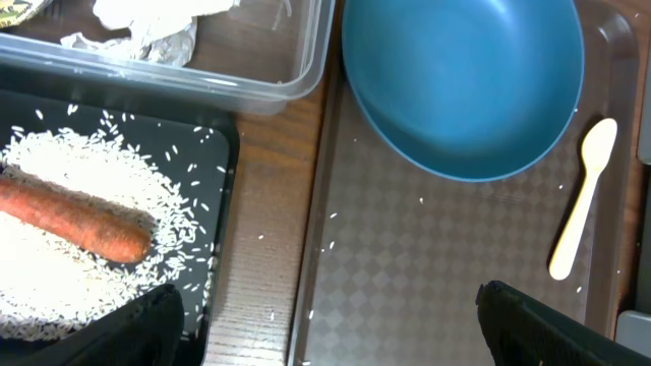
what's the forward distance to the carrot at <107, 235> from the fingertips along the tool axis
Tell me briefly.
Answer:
Around 10.5cm to go.
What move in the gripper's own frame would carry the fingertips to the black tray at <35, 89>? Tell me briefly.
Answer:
20.1cm left, 3.1cm up and 15.9cm forward.
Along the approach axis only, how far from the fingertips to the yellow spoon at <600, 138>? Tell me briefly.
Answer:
About 23.2cm.
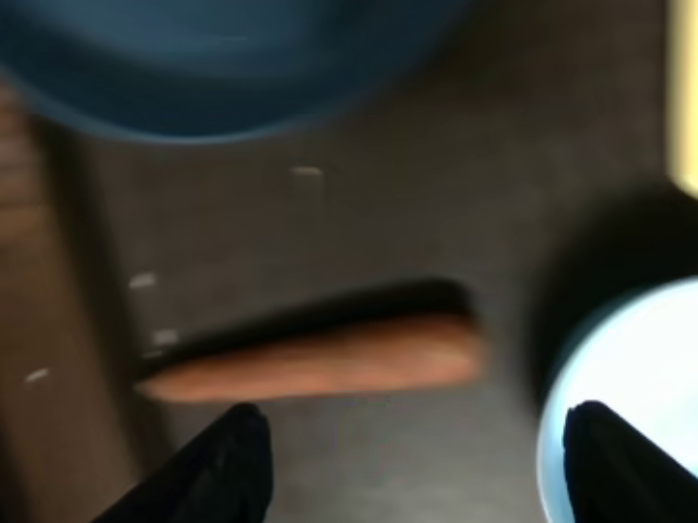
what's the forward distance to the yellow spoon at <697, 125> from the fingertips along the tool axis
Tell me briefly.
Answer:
Around 15.6cm to go.
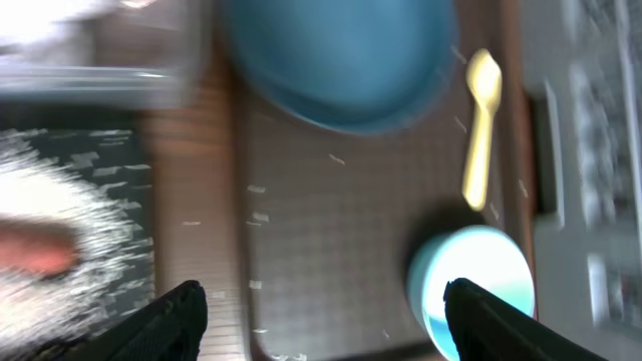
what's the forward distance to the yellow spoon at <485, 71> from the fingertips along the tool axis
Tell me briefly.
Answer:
Around 30.3cm to go.
